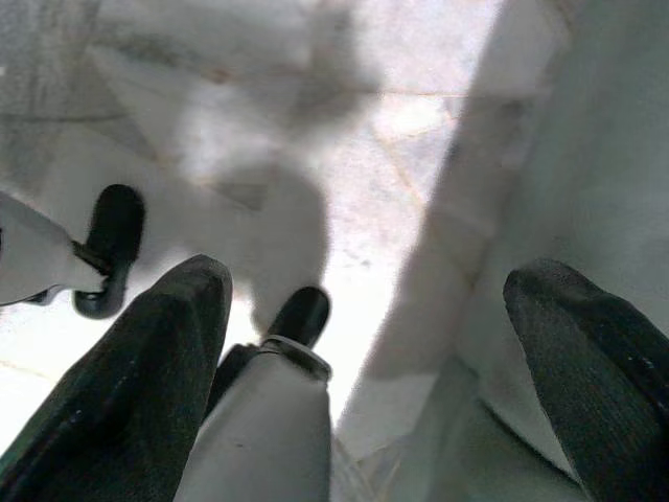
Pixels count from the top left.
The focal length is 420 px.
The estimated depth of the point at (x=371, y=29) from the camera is 0.620m.
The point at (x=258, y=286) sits 0.640m from the camera.
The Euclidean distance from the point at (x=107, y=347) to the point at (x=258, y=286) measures 0.583m.
